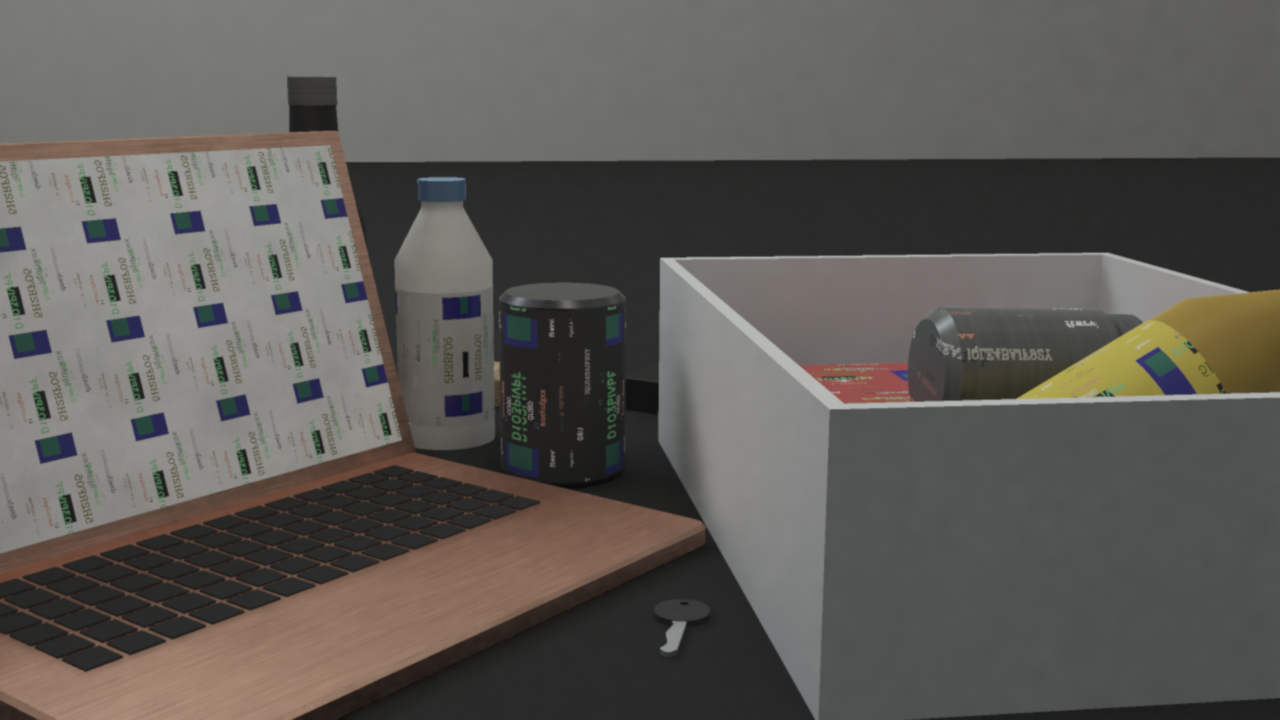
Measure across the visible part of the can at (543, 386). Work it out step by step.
Actual size ≈ 7.2 cm
Endpoints: (500, 386), (625, 386)
Size in pixels = 625 - 500 = 125 px
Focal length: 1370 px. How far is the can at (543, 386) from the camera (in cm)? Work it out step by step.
Depth = focal length * actual size / size in pixels = 1370 * 7.2 / 125 = 78.9 cm
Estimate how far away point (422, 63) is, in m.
3.542
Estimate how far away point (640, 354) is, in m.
1.168
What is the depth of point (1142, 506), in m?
0.507
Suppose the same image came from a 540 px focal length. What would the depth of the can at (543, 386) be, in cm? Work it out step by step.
Depth = focal length * actual size / size in pixels = 540 * 7.2 / 125 = 31.1 cm
